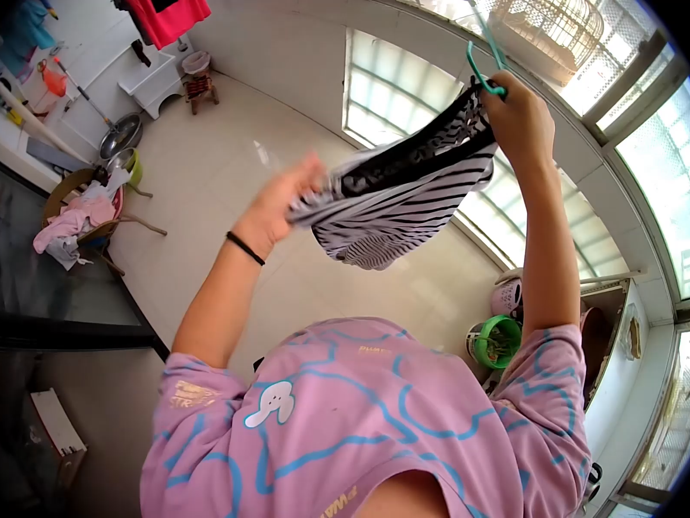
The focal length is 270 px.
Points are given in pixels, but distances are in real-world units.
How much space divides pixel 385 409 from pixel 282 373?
0.376 ft

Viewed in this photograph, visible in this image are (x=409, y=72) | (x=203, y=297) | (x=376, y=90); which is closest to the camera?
(x=203, y=297)

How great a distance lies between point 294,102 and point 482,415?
181.1cm

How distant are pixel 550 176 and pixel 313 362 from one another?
32.6 cm

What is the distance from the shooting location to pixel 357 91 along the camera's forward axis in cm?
120.4

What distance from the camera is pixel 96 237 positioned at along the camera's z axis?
92.7cm

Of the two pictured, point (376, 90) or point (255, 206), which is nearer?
point (255, 206)

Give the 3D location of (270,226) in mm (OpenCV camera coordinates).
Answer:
(-93, -41, 324)

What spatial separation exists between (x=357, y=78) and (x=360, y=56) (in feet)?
0.499

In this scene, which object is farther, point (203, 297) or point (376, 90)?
point (376, 90)

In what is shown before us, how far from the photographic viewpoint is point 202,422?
0.554ft

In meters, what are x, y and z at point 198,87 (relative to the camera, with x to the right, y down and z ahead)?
(-1.024, -1.253, 1.392)

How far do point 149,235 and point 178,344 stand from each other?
157.6cm

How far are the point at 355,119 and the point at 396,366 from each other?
1.468 m

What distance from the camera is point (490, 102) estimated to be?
0.717 feet

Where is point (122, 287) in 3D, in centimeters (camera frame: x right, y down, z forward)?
(-131.6, 15.6, 114.8)

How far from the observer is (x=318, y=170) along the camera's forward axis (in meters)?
0.350

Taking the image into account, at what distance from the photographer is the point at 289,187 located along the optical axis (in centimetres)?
32.5

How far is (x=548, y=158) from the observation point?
20.2 cm

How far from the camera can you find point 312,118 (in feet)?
5.061

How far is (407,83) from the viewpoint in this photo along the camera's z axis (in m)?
0.983

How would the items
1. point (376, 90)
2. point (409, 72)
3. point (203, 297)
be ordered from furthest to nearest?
point (376, 90)
point (409, 72)
point (203, 297)
